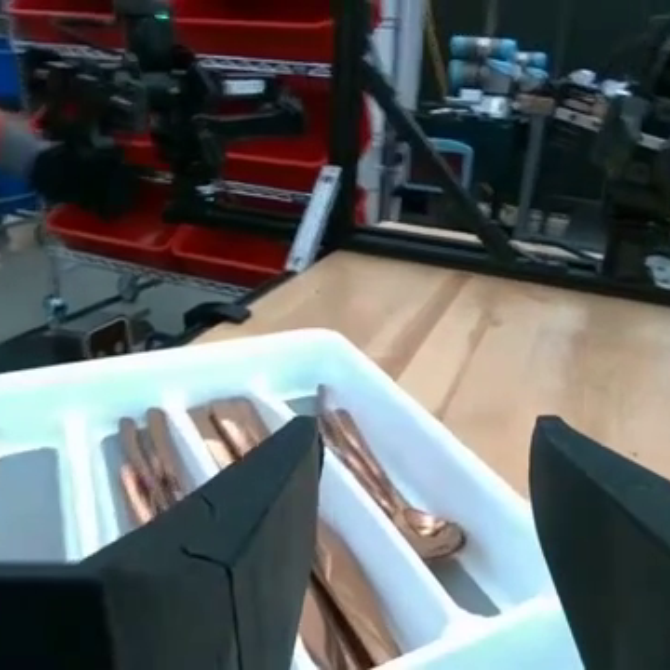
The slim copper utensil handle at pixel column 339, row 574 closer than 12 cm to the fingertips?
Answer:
Nope
